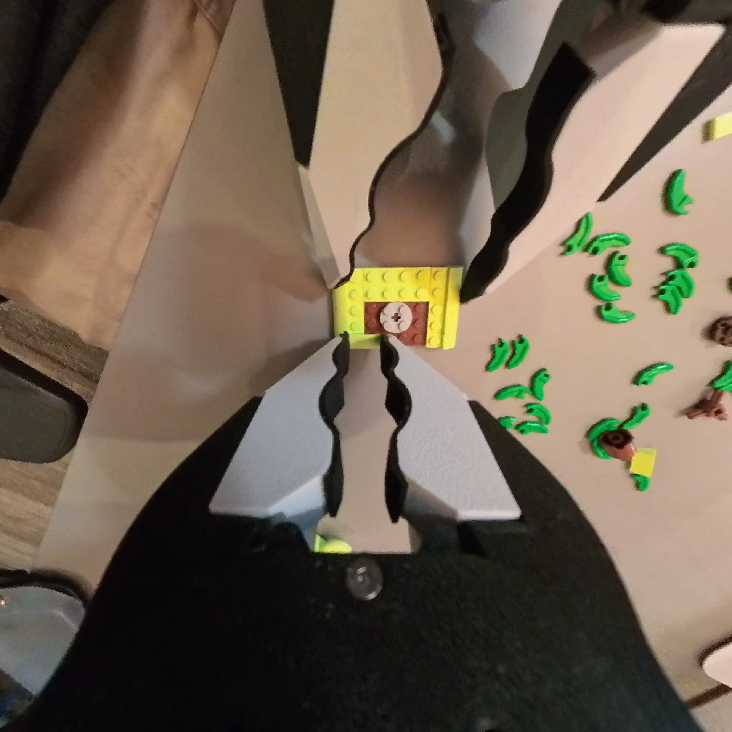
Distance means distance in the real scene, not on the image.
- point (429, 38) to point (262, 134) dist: 9.7 cm.
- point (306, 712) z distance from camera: 3.8 cm.
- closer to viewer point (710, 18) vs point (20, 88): Point (710, 18).
